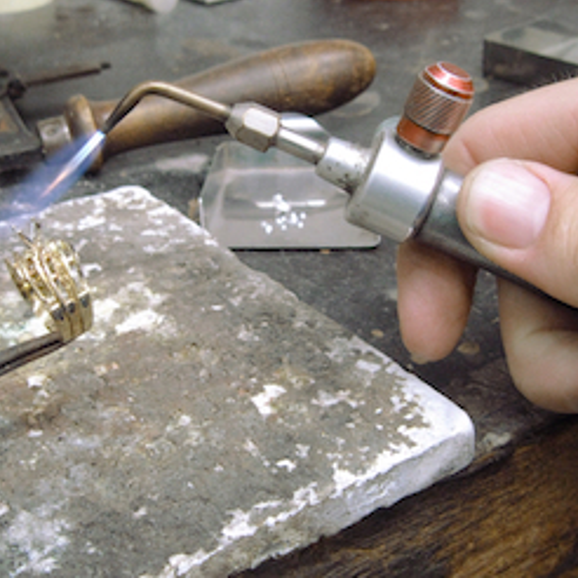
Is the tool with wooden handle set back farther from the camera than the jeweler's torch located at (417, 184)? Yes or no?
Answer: Yes
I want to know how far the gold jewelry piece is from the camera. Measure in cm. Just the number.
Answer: 27.8
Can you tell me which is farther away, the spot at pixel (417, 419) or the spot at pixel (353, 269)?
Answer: spot at pixel (353, 269)
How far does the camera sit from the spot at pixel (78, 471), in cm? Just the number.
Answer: 27.1
